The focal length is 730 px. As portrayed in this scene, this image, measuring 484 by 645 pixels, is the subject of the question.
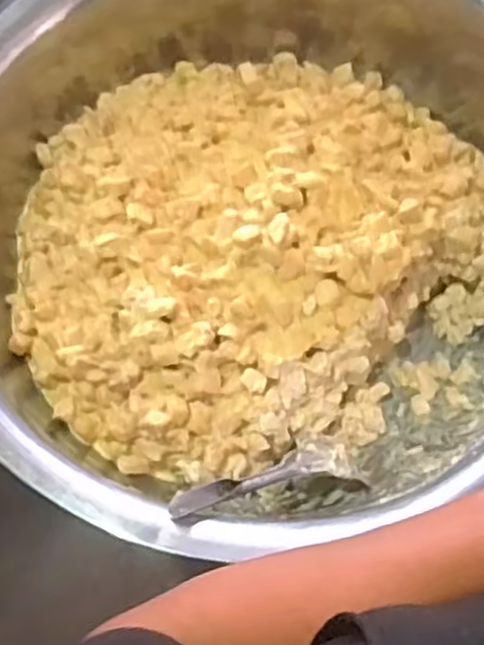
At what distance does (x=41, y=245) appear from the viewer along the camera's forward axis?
63.3 centimetres

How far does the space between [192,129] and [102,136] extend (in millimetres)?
81

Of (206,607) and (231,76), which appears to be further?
(231,76)

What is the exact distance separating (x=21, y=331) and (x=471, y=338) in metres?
0.40

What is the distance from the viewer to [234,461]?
22.03 inches

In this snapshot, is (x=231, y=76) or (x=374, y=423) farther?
(x=231, y=76)

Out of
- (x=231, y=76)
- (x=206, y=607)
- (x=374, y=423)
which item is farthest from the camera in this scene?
(x=231, y=76)

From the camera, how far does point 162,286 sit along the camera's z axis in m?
0.59

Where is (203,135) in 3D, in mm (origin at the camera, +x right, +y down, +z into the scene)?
(-35, -164, 663)

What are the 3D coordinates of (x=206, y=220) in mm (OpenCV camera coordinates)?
(-30, -83, 614)

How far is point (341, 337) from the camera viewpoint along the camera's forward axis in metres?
0.60

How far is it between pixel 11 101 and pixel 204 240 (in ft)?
0.86

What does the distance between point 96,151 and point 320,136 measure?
19.7 centimetres

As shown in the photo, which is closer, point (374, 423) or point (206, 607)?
point (206, 607)

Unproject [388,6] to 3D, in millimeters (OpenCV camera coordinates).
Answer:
(161, -348, 851)

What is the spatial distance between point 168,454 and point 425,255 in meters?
0.27

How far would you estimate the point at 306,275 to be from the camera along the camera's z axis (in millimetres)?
592

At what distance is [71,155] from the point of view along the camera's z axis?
67.3 cm

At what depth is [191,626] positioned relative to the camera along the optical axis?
1.038 feet

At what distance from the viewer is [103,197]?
62.3cm

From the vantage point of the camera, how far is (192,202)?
0.62 metres

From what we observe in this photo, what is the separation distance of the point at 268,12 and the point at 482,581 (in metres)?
0.66

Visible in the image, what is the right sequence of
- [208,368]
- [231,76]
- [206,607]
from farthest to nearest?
[231,76] → [208,368] → [206,607]
